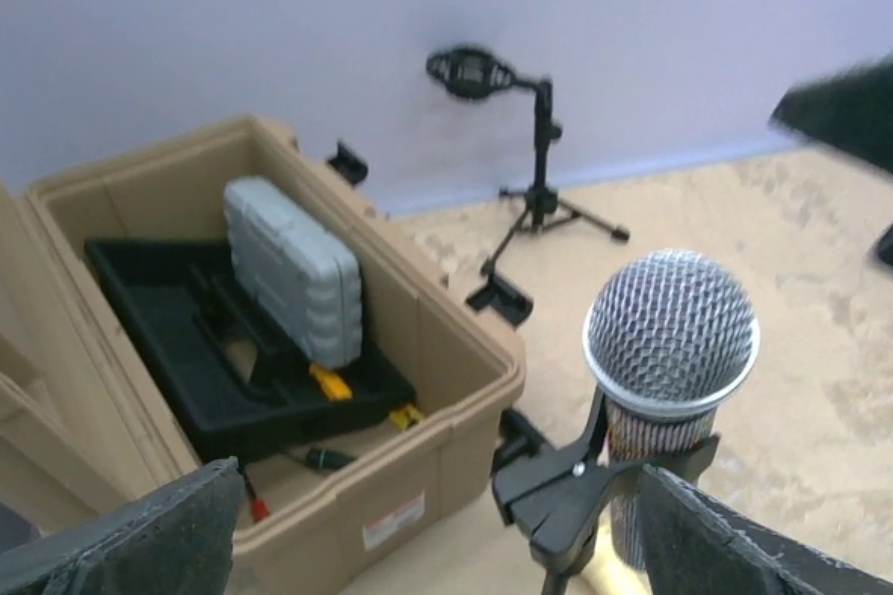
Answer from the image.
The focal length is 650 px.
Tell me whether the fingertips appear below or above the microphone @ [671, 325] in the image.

Below

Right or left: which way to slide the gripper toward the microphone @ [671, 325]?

right

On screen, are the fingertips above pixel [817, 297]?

No

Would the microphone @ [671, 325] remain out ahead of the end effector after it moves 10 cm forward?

No

